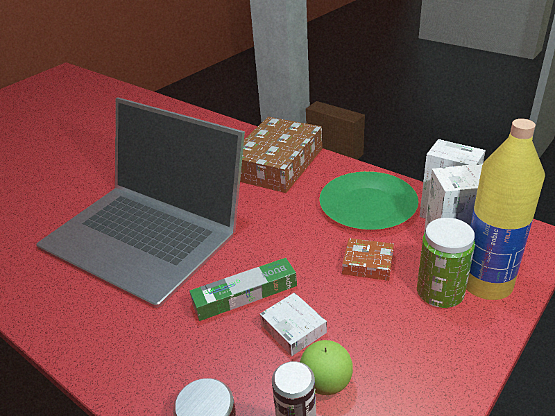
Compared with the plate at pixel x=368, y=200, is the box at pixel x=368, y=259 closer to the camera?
yes
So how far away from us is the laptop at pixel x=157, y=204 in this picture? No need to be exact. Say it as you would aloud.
one thousand one hundred eighty millimetres
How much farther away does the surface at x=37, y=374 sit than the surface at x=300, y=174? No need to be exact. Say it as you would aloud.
six hundred nine millimetres
